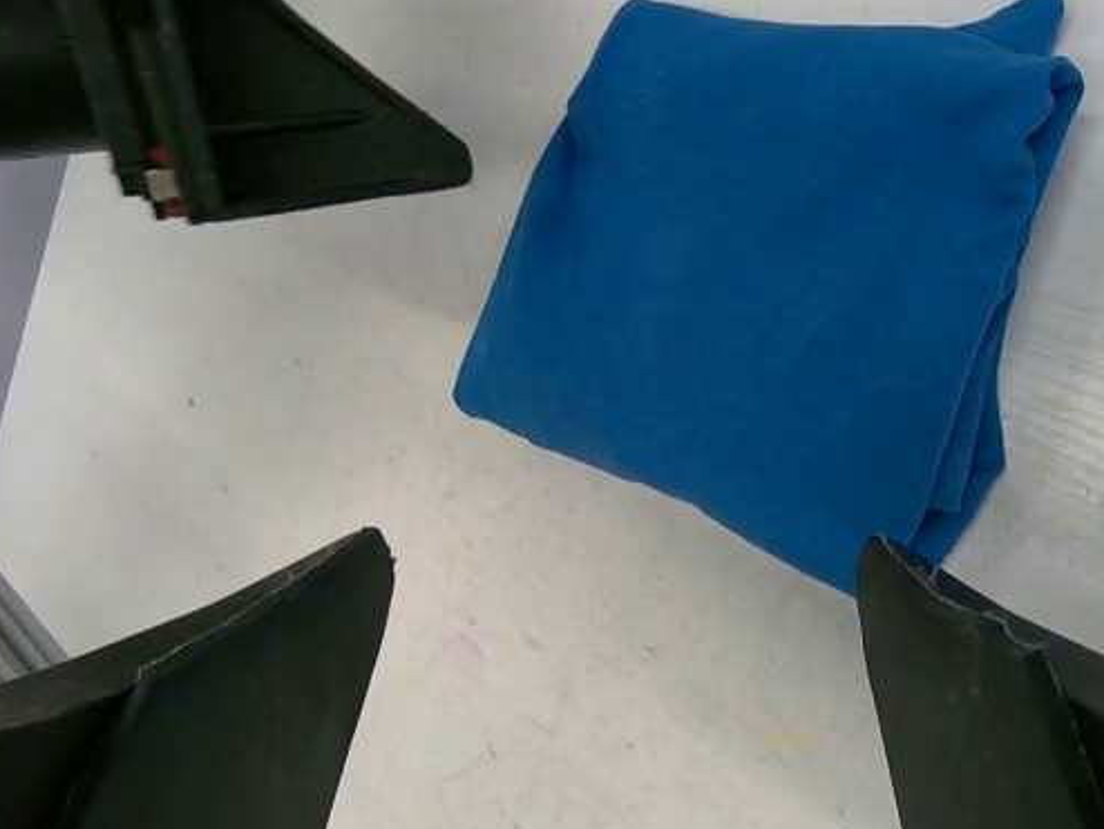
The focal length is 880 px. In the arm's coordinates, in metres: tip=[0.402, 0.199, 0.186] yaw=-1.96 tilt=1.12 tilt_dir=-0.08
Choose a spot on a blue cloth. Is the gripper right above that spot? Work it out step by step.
Blue cloth: at (754, 289)
Going straight down, the gripper lands at: (913, 572)
Gap right in the picture ≈ -0.041 m
Gap up in the picture ≈ 0.095 m
Picture right, in the arm's axes = (cos(yaw), sin(yaw)) = (cos(-1.96), sin(-1.96)) = (-0.379, -0.925)
Picture up, in the arm's axes = (-sin(yaw), cos(yaw)) = (0.925, -0.379)
Move = gap right * picture right + gap up * picture up = -0.041 * (-0.379, -0.925) + 0.095 * (0.925, -0.379) = (0.103, 0.002) m
Target = tip + move = (0.402, 0.199) + (0.103, 0.002) = (0.505, 0.201) m
Distance to move = sqrt(0.103^2 + 0.002^2) = 0.103 m
Lined up (within 0.02 m)? 0.103 >= 0.02, so no
